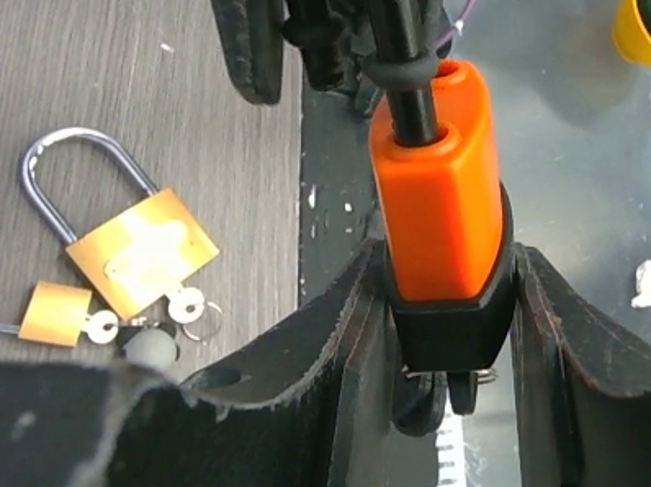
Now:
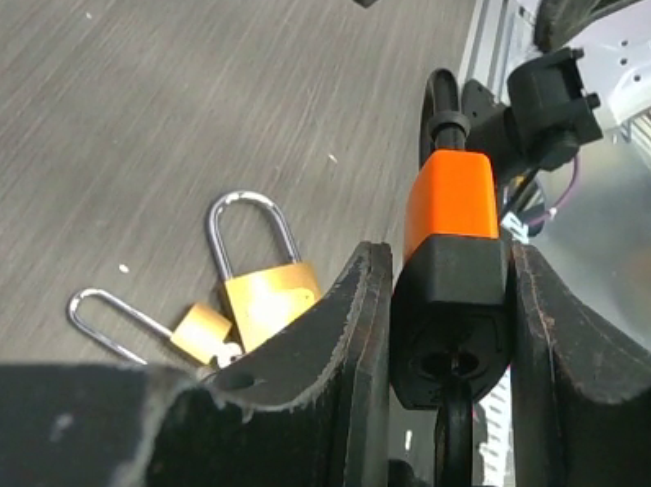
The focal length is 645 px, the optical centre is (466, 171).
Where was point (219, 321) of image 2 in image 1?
[75, 294]
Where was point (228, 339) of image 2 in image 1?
[92, 309]
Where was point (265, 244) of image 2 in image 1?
[110, 182]
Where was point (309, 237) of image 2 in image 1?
[164, 155]
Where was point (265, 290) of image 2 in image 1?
[124, 236]
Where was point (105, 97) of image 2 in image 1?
out of view
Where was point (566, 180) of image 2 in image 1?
out of view
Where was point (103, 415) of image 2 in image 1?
on the gripper
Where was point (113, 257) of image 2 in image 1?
out of view
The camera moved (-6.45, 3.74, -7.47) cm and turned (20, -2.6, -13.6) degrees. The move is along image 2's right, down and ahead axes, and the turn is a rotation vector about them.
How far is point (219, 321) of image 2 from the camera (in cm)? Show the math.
In image 1: (75, 294)
Lens distortion: small
With the camera's turn undone = (75, 294) rotated by (-20, 2.6, 13.6) degrees = (27, 438)
Disparity in x = 27 - 219 = -192 px
Pixels from centre = 27 - 466 = -439 px
Depth = (focal length · move right - pixels from centre · move ahead) / disparity = (645 · (-6.45) - (-439) · (-7.47)) / (-192) = (-4160.25 - 3279.33) / (-192) = -7439.58 / (-192) = 38.7 cm
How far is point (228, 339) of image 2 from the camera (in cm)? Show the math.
In image 1: (92, 309)
Lens distortion: small
With the camera's turn undone = (92, 309) rotated by (-20, 2.6, 13.6) degrees = (36, 460)
Disparity in x = 36 - 228 = -192 px
Pixels from centre = 36 - 466 = -430 px
Depth = (focal length · move right - pixels from centre · move ahead) / disparity = (645 · (-6.45) - (-430) · (-7.47)) / (-192) = (-4160.25 - 3212.1) / (-192) = -7372.35 / (-192) = 38.4 cm
